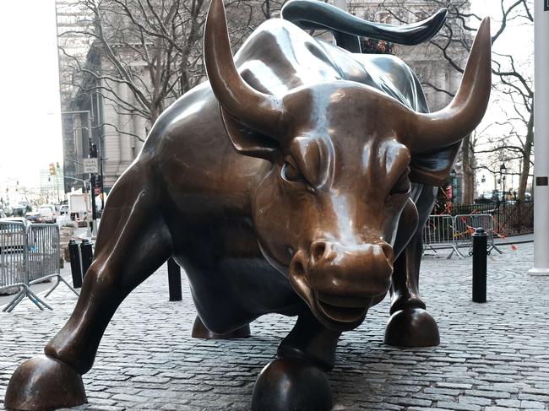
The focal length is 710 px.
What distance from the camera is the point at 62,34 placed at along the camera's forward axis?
84.2 feet

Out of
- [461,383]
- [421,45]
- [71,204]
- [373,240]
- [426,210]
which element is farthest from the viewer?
[71,204]

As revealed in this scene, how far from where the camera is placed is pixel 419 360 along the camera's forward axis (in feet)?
17.0

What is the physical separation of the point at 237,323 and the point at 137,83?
133 feet

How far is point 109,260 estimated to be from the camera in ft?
13.3

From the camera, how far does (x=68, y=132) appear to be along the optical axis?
7094 centimetres

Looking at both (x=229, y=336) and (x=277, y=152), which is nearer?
(x=277, y=152)

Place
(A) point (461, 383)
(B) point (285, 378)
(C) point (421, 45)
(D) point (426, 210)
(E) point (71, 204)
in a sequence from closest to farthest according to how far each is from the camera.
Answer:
(B) point (285, 378) < (A) point (461, 383) < (D) point (426, 210) < (C) point (421, 45) < (E) point (71, 204)

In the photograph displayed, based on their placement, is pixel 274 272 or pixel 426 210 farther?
pixel 426 210

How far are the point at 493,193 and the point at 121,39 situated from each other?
49595 mm

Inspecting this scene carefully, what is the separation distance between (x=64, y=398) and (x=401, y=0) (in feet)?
82.2

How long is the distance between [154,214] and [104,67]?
42364 mm

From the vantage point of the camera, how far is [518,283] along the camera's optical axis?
1080 cm

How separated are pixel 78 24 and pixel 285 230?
83.6 ft

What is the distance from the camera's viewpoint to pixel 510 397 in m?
4.16

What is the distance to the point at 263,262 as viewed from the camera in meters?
3.71

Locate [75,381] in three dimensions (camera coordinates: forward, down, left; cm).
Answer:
(400, 99, 112)

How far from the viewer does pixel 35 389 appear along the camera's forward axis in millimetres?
3850

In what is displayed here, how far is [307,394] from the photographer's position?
3639mm

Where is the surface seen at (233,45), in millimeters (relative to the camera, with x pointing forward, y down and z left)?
(23438, -5294, 1351)

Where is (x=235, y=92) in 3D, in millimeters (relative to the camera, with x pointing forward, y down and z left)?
(3273, -522, 181)

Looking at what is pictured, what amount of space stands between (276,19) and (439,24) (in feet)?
7.00

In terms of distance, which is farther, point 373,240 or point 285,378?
point 285,378
